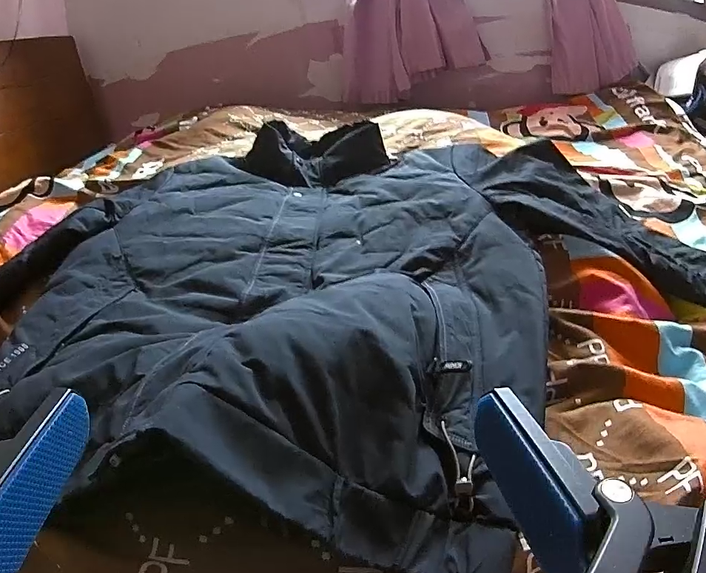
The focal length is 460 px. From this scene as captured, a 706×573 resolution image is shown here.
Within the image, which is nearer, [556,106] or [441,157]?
[441,157]

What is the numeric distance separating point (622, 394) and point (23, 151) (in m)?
1.527

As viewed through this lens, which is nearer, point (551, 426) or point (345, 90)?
point (551, 426)

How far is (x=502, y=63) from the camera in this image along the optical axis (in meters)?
1.421

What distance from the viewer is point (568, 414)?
12.99 inches

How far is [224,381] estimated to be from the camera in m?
0.226

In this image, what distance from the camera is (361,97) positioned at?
1.457 metres

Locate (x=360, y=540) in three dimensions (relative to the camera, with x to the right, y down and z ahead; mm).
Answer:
(8, 133, 215)

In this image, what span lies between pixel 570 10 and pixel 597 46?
0.519 ft

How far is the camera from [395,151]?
832 mm

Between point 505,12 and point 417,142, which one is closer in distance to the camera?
point 417,142

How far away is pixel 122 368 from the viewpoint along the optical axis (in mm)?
299

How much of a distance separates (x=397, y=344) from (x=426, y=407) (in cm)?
4.6

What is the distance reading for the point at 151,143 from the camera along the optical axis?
1170 mm

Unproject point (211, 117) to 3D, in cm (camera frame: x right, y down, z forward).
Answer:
(-39.6, -48.5, 120.8)

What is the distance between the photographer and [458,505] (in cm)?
23.8

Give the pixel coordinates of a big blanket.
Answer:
[668, 347]

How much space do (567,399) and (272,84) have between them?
1496 mm
